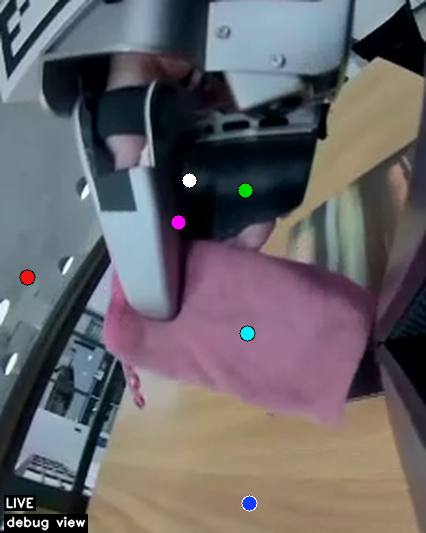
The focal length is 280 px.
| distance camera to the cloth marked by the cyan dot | 0.14 m |
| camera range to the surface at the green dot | 0.14 m |
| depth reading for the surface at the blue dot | 0.15 m |
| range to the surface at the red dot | 5.80 m |
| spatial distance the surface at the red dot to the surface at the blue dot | 7.04 m |
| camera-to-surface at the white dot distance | 0.14 m |
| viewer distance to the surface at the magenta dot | 0.13 m |
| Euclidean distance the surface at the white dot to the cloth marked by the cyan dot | 0.08 m |
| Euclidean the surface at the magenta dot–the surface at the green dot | 0.04 m |
